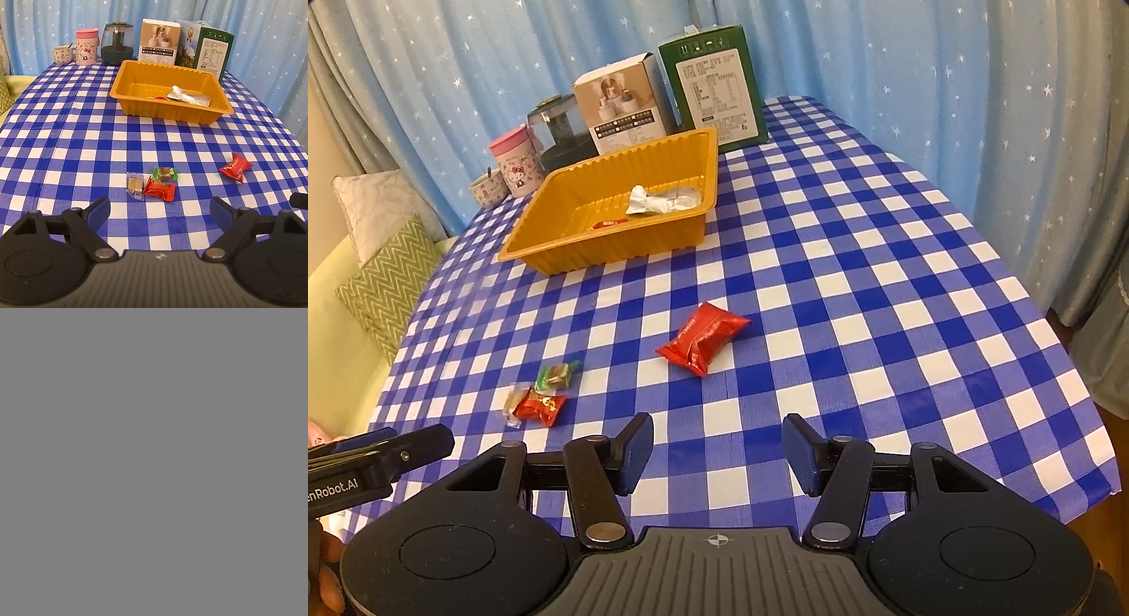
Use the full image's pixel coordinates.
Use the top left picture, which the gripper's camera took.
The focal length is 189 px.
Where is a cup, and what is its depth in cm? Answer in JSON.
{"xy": [63, 54], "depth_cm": 57.4}
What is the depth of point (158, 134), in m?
0.39
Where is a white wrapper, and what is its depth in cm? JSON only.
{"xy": [188, 94], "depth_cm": 47.3}
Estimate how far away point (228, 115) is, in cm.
49.3
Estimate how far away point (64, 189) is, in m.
0.26
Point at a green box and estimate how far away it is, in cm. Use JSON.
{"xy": [213, 52], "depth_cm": 53.0}
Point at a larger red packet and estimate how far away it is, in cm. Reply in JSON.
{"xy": [236, 168], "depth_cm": 31.8}
